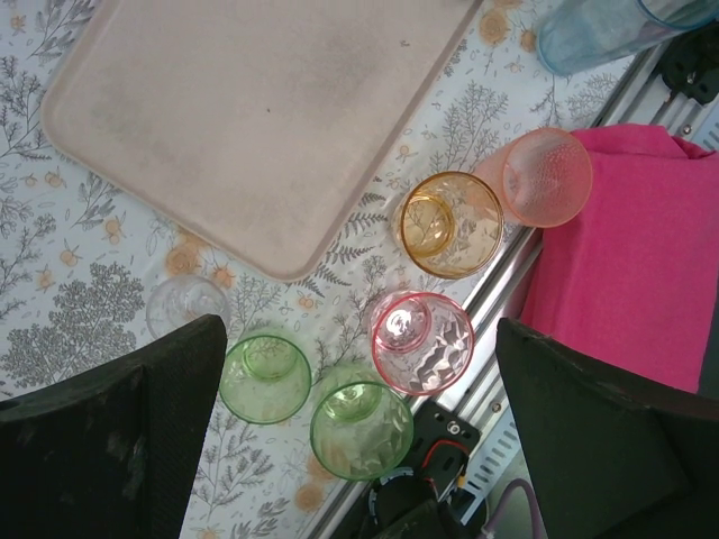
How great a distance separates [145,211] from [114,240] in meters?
0.039

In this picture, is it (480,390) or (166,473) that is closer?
(166,473)

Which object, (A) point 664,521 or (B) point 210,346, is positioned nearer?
(A) point 664,521

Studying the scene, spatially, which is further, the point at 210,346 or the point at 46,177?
the point at 46,177

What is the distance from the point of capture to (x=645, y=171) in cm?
39.7

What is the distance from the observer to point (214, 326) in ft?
0.453

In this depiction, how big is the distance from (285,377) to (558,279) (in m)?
0.272

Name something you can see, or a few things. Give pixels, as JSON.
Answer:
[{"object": "pink glass", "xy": [421, 343]}, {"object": "salmon glass", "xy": [547, 176]}, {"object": "orange glass", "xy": [452, 225]}]

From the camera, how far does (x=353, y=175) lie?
41.3 cm

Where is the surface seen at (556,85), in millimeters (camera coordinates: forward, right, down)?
(434, 201, -184)

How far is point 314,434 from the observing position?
1.132 ft

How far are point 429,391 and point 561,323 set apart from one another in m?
0.145

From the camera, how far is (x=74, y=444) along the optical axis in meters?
0.072

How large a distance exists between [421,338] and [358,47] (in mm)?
282

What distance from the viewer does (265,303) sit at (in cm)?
41.9

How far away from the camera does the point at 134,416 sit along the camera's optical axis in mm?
90

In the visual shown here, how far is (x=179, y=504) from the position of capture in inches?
4.41

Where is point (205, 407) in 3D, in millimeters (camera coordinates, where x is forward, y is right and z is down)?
(130, -45, 41)
